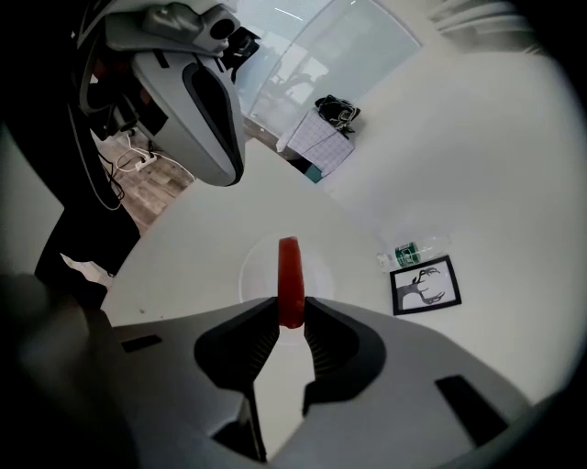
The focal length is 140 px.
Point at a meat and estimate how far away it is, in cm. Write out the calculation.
Location: (290, 274)
Edge pixels: (278, 282), (303, 282)
Apparent size = 303 - 278 = 25 px
Physical size ≈ 2.0 cm
Distance = focal length * physical size / apparent size = 140 * 2.0 / 25 = 11.2 cm
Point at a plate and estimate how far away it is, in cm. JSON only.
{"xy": [253, 268], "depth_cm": 17.4}
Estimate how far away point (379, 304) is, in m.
0.31
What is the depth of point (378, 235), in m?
0.57
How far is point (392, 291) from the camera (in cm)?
38.2
